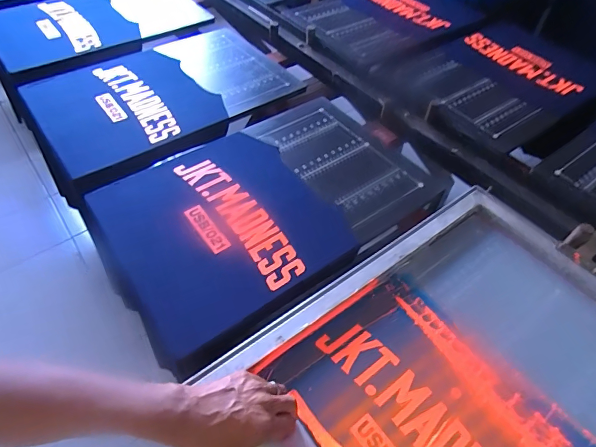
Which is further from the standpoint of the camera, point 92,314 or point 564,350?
point 92,314

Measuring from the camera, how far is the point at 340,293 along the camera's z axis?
61.9 cm

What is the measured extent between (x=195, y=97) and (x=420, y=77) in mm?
584

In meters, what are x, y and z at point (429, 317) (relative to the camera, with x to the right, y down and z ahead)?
(0.208, 0.149, 0.626)

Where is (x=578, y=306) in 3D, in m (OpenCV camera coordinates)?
(0.451, 0.133, 0.638)

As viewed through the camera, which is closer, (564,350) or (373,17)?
(564,350)

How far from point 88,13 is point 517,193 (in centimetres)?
124.8

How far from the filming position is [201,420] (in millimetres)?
394

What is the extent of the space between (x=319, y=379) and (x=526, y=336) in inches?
13.02

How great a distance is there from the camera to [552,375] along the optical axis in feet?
1.905

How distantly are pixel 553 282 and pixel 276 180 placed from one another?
1.720 ft

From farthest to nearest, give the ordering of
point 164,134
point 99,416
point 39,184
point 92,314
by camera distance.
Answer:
point 39,184
point 92,314
point 164,134
point 99,416

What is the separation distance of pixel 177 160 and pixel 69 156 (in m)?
0.219

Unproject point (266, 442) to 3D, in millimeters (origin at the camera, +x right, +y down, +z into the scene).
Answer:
(-33, 226, 408)

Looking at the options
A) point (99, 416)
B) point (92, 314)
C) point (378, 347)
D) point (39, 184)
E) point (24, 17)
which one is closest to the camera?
point (99, 416)

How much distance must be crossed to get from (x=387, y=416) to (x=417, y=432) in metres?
0.042

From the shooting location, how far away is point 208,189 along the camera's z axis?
0.781m

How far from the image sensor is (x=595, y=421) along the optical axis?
0.541 metres

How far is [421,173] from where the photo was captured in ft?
2.749

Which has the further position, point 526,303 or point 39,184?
point 39,184

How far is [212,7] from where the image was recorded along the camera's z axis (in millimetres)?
1359

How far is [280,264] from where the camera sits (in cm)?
67.8

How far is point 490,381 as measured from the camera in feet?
1.841
